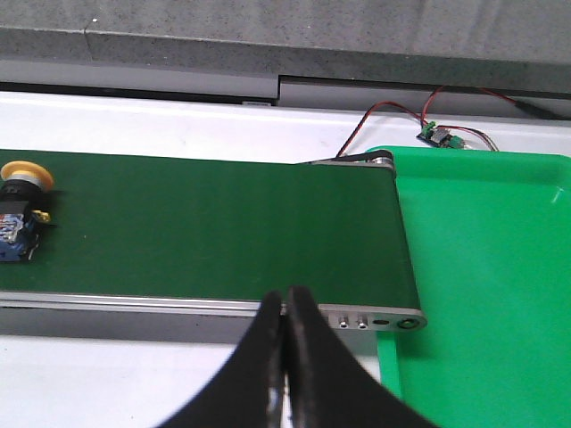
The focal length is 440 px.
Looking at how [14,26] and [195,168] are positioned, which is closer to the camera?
[195,168]

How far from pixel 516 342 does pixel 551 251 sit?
4.72 inches

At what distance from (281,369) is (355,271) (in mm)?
259

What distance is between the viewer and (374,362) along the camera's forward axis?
14.01 inches

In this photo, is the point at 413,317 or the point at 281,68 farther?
the point at 281,68

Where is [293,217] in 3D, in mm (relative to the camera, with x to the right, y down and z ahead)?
(10, 11, 370)

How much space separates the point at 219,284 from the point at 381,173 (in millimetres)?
184

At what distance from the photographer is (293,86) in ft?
1.85

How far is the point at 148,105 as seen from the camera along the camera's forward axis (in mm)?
570

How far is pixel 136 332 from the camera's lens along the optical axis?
351 mm

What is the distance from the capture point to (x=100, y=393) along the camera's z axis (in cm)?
33.0

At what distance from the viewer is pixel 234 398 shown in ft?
0.22

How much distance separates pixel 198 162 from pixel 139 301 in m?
0.14

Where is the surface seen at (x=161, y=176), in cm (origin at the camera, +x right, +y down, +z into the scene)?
(-10.9, -2.4, 39.3)

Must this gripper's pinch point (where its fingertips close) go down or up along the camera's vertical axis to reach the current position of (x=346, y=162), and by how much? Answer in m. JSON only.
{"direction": "up", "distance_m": 0.071}

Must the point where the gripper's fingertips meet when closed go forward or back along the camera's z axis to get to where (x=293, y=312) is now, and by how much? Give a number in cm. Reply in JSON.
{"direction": "back", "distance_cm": 2.0}

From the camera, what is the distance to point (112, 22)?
52.2 cm

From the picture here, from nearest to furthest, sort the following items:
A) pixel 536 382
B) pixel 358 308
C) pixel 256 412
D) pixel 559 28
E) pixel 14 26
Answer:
pixel 256 412 → pixel 358 308 → pixel 536 382 → pixel 14 26 → pixel 559 28

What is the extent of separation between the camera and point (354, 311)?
1.027 feet

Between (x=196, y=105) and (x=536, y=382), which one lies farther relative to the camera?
(x=196, y=105)

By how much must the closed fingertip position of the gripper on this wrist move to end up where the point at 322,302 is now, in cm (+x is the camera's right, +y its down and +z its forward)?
(2.6, 4.0, 20.1)

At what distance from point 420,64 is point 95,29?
378mm

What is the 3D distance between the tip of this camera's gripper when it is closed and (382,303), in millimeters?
217

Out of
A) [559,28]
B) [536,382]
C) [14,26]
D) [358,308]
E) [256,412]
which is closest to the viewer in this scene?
[256,412]

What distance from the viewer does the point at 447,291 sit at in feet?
1.31

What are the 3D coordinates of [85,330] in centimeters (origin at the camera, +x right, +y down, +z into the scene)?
(-15.6, 10.0, 35.1)

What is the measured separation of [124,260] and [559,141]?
1.747ft
